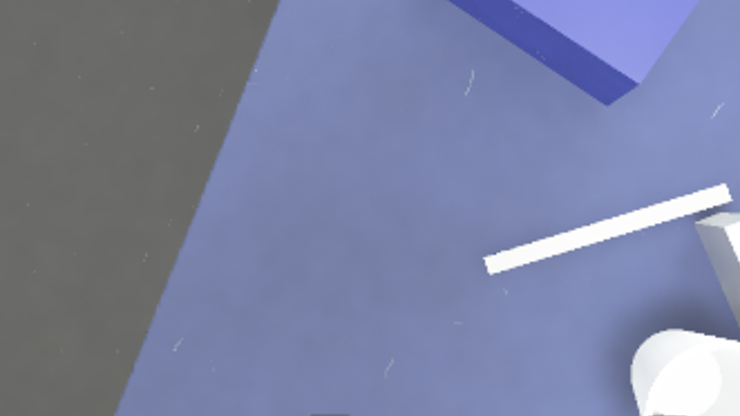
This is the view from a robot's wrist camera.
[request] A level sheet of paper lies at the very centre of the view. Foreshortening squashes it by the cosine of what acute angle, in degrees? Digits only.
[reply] 9
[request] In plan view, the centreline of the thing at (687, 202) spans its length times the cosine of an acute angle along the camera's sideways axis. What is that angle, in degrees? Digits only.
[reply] 17
